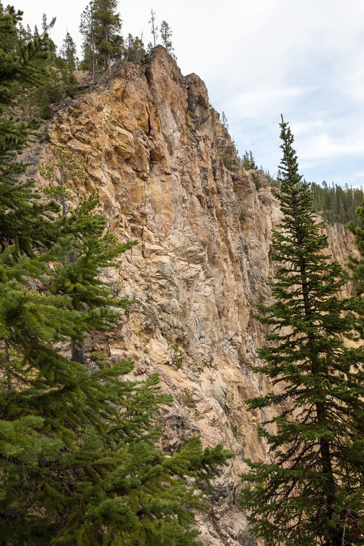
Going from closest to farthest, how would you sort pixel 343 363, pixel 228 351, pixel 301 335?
pixel 343 363 < pixel 301 335 < pixel 228 351

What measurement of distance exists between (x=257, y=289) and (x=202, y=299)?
505 inches

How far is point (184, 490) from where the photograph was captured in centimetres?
362

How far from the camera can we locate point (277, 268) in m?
39.7

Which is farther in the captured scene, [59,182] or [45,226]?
[59,182]

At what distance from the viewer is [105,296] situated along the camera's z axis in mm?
3713

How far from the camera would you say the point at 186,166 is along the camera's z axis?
23805 millimetres

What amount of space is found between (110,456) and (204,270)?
19458mm

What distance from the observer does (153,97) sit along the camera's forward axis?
21466 millimetres

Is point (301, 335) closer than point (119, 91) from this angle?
Yes

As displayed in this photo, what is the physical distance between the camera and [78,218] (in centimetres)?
478

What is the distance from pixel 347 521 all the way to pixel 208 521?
18.2ft

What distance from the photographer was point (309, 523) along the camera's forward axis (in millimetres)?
7878

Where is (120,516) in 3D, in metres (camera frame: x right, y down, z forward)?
(-0.60, 2.39, 3.06)

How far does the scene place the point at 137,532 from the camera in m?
3.02

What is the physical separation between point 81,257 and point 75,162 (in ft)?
38.3

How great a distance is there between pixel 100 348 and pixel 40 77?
8.34 metres

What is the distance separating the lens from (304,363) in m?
9.09

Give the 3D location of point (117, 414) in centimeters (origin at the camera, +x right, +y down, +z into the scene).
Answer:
(-91, 201, 442)

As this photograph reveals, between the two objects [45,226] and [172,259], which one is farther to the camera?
[172,259]

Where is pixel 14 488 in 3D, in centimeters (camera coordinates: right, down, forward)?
(-191, 245, 354)

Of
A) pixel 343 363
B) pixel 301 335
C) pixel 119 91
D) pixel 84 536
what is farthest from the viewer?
pixel 119 91

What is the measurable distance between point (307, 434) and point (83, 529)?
614 cm
